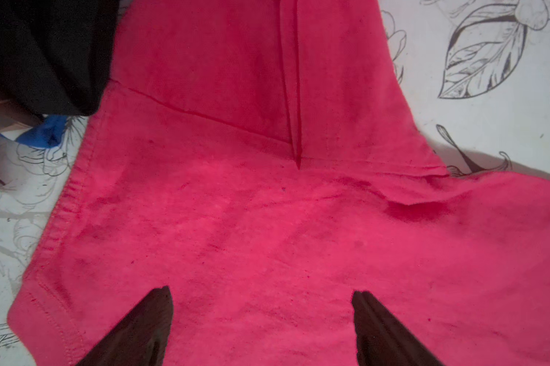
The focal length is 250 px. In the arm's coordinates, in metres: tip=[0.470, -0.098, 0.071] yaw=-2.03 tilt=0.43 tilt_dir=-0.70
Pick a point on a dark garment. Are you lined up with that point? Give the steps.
Dark garment: pixel (33, 32)
Going straight down, the gripper lands at: (254, 247)
Gap right in the picture ≈ -0.098 m
Gap up in the picture ≈ 0.104 m
Picture right, in the arm's axes = (cos(yaw), sin(yaw)) = (cos(-2.03), sin(-2.03)) = (-0.443, -0.896)
Picture up, in the arm's axes = (-sin(yaw), cos(yaw)) = (0.896, -0.443)
Move = gap right × picture right + gap up × picture up = -0.098 × (-0.443, -0.896) + 0.104 × (0.896, -0.443) = (0.137, 0.042) m
Goal = tip + move = (0.470, -0.098) + (0.137, 0.042) = (0.607, -0.056) m
Length of the move = √(0.137² + 0.042²) = 0.143 m
Lined up (within 0.02 m)? 0.143 ≥ 0.02, so no
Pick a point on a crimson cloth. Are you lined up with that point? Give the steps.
Crimson cloth: pixel (260, 189)
Going straight down, the gripper lands at: (254, 247)
Gap right in the picture ≈ 0.003 m
Gap up in the picture ≈ 0.034 m
Picture right, in the arm's axes = (cos(yaw), sin(yaw)) = (cos(-2.03), sin(-2.03)) = (-0.443, -0.896)
Picture up, in the arm's axes = (-sin(yaw), cos(yaw)) = (0.896, -0.443)
Move = gap right × picture right + gap up × picture up = 0.003 × (-0.443, -0.896) + 0.034 × (0.896, -0.443) = (0.029, -0.018) m
Goal = tip + move = (0.470, -0.098) + (0.029, -0.018) = (0.499, -0.116) m
Length of the move = √(0.029² + (-0.018)²) = 0.034 m
Lined up (within 0.02 m)? 0.034 ≥ 0.02, so no
